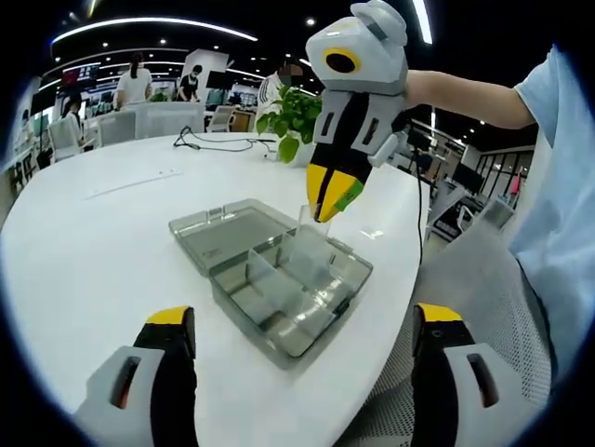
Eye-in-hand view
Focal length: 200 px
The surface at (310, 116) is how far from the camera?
About 584 mm.

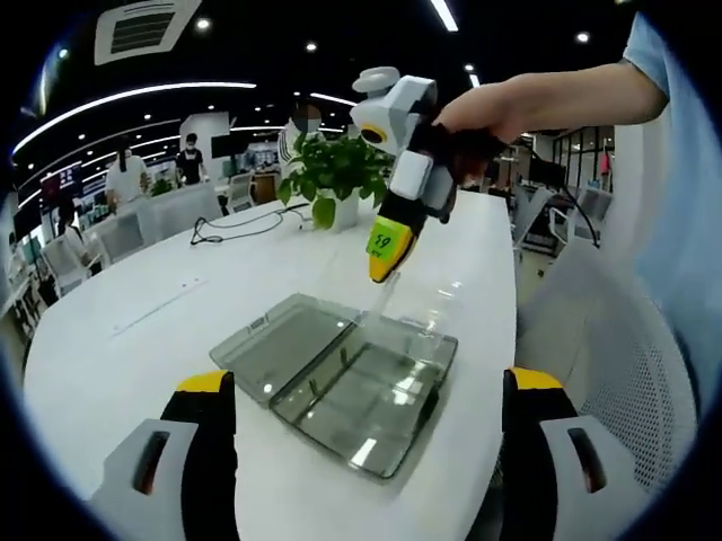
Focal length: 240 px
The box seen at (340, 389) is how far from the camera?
About 226 mm.

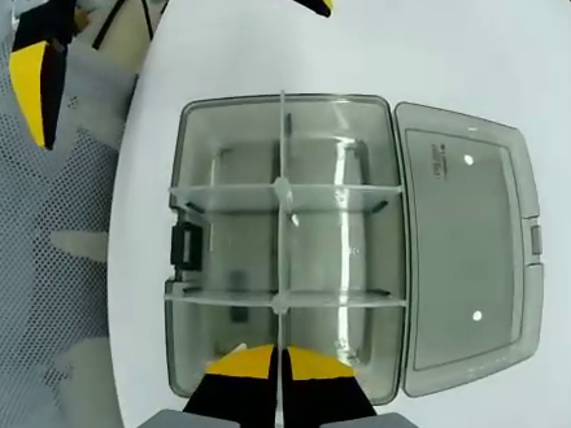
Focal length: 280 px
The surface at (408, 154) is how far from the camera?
About 143 mm.

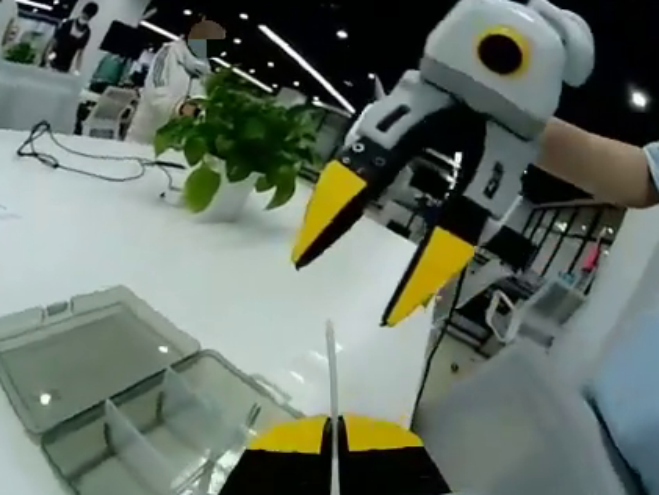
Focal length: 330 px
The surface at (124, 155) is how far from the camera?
About 827 mm.

